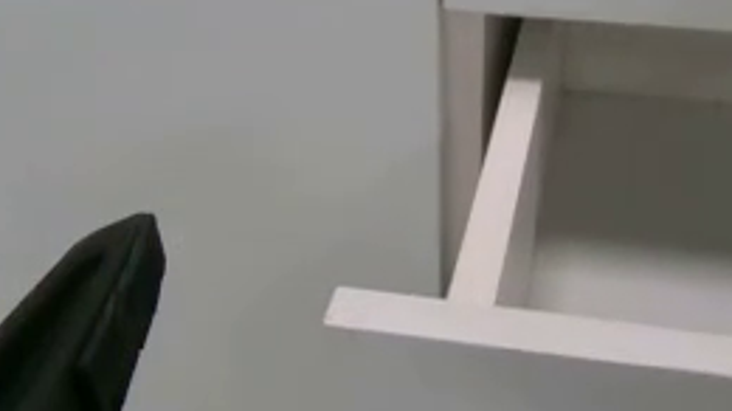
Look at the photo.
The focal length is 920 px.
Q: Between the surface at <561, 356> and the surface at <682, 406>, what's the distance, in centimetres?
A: 4.1
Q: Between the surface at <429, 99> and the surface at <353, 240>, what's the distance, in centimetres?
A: 10.5
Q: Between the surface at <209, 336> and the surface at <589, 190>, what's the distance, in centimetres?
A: 26.6
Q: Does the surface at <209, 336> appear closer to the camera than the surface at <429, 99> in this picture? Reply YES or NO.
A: NO
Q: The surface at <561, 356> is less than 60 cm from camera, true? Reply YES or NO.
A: YES
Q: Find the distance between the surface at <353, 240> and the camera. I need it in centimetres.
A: 53.2
